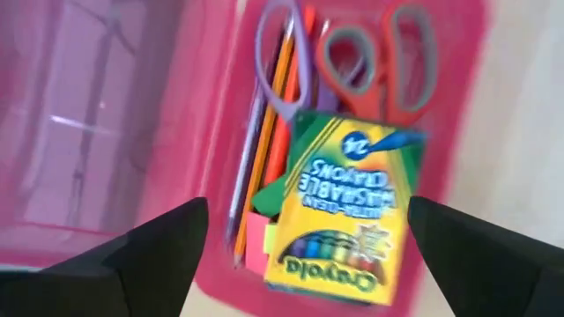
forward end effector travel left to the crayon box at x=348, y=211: 0.037 metres
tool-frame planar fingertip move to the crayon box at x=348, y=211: 0.024 metres to the right, then 0.022 metres down
